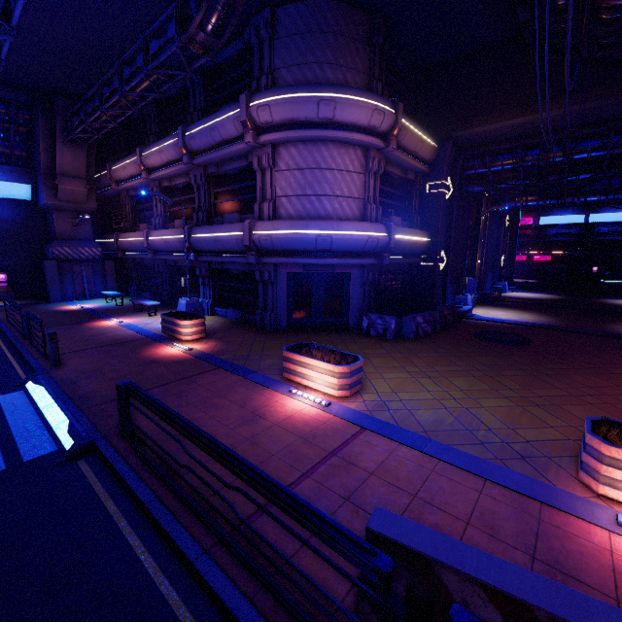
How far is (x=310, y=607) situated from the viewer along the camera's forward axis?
3043mm

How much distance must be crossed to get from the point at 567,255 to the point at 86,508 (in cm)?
6734

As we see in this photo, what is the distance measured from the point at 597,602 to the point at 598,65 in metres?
17.4

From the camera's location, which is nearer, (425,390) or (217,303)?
(425,390)

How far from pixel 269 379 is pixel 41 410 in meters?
5.19

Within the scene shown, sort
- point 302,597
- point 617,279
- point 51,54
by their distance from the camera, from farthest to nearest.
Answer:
point 617,279 > point 51,54 > point 302,597

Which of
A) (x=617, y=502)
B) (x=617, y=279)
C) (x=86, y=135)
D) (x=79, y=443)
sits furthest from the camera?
(x=617, y=279)

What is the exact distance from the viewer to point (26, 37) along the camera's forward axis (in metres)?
13.8

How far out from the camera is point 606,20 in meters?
9.62

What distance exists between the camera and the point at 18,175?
20.8 m

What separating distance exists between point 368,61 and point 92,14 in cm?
1115

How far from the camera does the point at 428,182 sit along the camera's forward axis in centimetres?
1661

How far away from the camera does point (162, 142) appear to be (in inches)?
641

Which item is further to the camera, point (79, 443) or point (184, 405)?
point (184, 405)

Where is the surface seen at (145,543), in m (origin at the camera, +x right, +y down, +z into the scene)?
(-2.08, 2.92, 3.90)

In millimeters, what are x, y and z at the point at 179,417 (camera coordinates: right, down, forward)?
(-1727, 1395, 4078)

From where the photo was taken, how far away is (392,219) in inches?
594

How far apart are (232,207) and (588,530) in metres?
15.6

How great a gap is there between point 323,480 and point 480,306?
2010cm

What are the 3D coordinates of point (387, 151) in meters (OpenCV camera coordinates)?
(3.19, -6.68, 13.00)

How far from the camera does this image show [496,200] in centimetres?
2597

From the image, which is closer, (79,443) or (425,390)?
(79,443)

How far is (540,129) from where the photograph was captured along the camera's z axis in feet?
48.4
